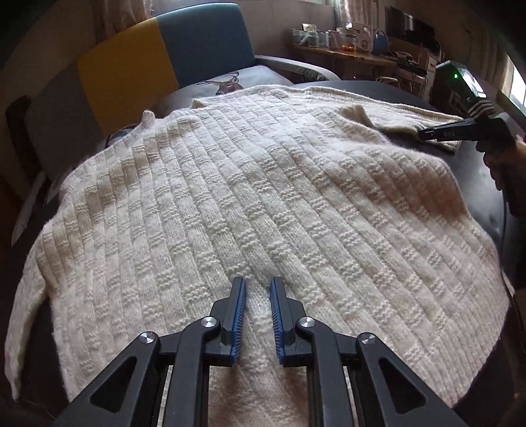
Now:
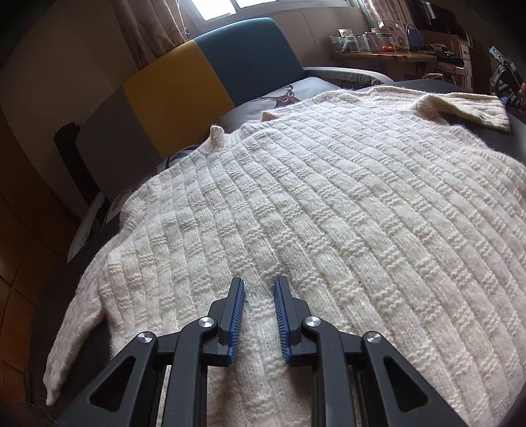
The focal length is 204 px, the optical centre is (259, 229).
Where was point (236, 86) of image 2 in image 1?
[185, 68]
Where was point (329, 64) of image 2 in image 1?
[282, 55]
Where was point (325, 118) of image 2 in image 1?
[245, 110]
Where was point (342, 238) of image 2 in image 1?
[216, 219]
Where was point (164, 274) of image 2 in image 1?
[88, 246]
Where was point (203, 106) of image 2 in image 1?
[149, 86]
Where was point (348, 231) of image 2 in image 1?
[223, 213]
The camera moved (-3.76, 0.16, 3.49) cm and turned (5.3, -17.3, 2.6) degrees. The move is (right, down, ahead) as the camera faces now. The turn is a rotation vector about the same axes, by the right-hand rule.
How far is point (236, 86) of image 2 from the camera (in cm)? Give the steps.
Same point in image 1: (185, 68)
Lens distortion: too large to triangulate
Depth by eye: about 69.2 cm
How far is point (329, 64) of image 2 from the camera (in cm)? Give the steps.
Same point in image 1: (282, 55)
Lens distortion: too large to triangulate
Depth by eye: about 89.0 cm
